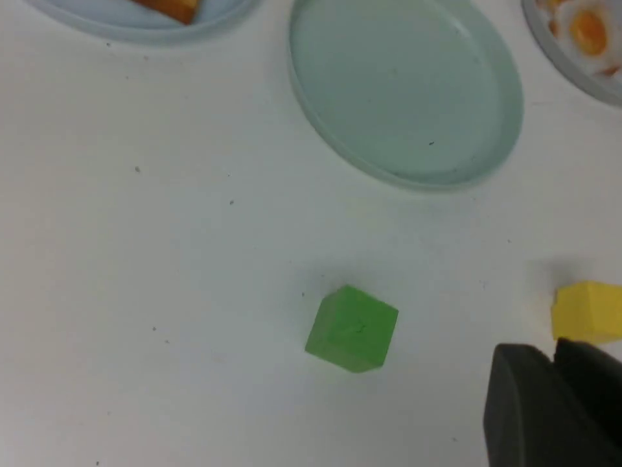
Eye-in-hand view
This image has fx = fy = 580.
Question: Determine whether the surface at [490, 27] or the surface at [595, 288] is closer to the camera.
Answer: surface at [595, 288]

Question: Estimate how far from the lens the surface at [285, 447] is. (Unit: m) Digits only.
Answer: 0.312

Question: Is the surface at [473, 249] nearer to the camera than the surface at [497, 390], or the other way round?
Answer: surface at [497, 390]

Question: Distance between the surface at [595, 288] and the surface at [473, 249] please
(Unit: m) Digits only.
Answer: 0.082

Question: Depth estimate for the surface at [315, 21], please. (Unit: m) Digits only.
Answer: 0.422

